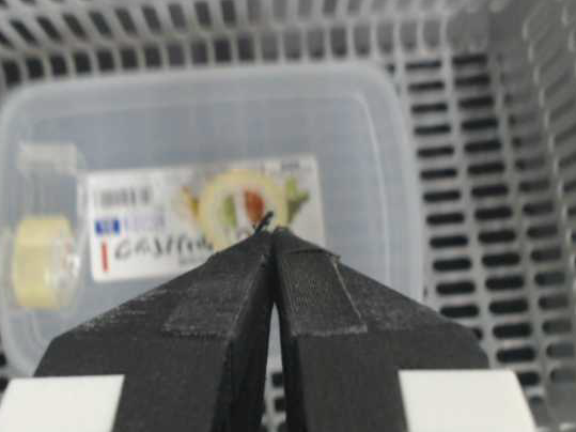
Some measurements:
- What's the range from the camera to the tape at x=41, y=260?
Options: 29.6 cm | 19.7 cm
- 29.6 cm
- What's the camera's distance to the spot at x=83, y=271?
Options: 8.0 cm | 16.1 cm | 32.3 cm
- 32.3 cm
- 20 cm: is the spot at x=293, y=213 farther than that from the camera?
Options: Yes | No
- Yes
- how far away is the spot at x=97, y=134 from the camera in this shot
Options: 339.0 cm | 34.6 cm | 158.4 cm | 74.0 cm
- 34.6 cm
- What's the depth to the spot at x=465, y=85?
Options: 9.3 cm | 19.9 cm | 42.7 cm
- 42.7 cm
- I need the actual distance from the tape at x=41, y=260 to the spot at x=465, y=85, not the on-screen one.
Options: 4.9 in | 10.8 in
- 10.8 in
